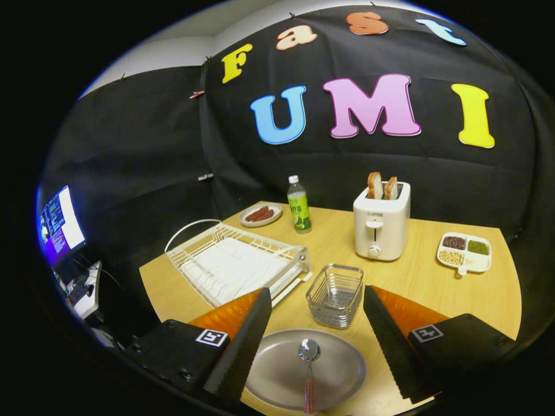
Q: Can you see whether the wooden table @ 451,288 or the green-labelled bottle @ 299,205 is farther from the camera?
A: green-labelled bottle
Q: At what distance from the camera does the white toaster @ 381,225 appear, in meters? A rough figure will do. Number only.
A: 0.34
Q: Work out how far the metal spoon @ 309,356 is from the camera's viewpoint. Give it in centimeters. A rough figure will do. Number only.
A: 20
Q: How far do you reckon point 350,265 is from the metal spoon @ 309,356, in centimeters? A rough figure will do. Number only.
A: 27
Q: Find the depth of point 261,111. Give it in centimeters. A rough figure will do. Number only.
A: 81
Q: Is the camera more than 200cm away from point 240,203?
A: No.
